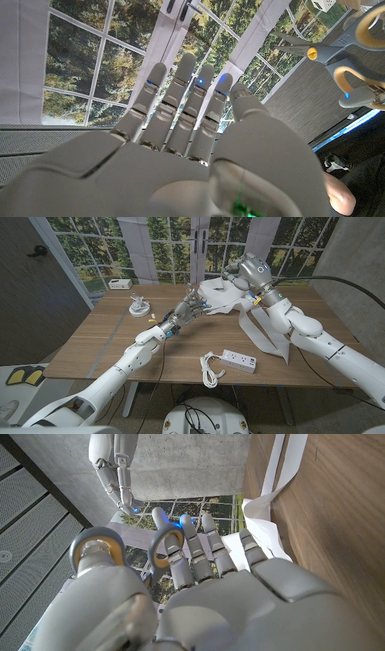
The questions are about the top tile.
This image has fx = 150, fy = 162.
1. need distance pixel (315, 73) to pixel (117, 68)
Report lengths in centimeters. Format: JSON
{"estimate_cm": 178.3}
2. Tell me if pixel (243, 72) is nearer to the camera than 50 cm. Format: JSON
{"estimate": false}
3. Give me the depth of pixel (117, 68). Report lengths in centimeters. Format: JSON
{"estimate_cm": 48.3}
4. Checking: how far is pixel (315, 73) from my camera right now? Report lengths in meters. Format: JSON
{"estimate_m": 1.477}
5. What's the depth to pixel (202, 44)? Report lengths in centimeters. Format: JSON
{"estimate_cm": 55.4}
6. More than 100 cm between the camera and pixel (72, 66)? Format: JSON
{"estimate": false}
